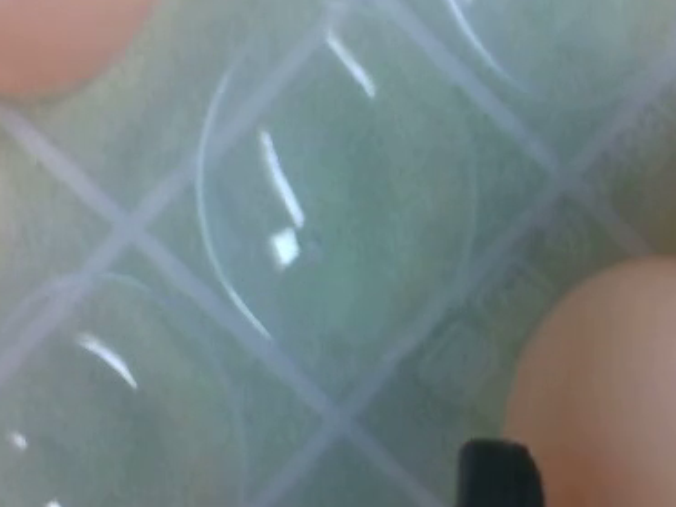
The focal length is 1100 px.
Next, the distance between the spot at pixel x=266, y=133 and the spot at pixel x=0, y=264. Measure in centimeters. I get 4.1 centimeters.
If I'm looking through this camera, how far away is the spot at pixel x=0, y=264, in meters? Estimated at 0.155 meters.
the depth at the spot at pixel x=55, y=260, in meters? Somewhere near 0.156 meters.
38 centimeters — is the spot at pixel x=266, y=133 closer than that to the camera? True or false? True.
